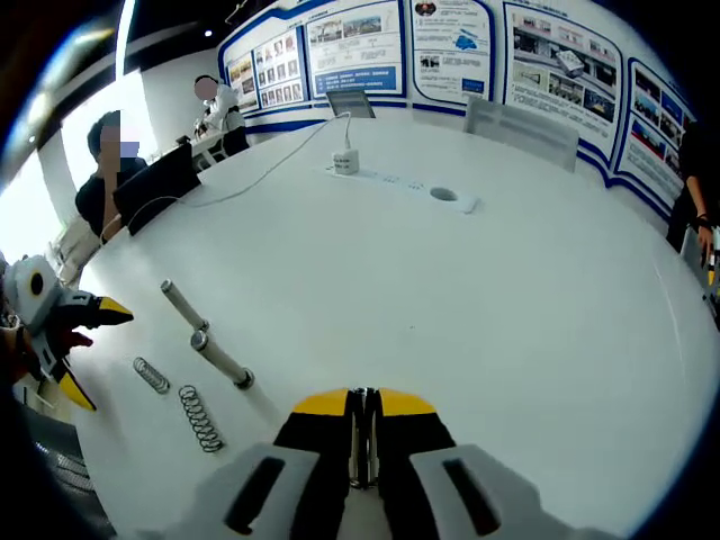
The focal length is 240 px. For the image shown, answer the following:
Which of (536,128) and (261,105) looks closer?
(536,128)

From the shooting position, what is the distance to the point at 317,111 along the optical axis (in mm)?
2212

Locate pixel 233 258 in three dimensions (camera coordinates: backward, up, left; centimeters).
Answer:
(-23.8, 2.3, 14.9)

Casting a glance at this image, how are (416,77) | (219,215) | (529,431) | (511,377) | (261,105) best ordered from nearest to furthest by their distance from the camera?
(529,431), (511,377), (219,215), (416,77), (261,105)

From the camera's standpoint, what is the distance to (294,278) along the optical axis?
21.1 cm

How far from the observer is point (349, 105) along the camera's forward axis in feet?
4.960

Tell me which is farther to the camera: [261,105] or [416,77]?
[261,105]

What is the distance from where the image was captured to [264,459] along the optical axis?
51 millimetres

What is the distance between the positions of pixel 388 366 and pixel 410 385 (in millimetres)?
20

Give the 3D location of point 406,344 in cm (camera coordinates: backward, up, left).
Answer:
(-16.1, -4.7, -2.9)

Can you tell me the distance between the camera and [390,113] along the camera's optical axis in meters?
1.806

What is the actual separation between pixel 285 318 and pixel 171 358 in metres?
0.120

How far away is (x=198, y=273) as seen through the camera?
0.224 metres

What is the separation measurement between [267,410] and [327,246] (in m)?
0.164

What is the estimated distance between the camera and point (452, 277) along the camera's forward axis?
0.203m

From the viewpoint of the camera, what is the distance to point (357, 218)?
274 mm

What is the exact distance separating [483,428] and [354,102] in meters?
2.090
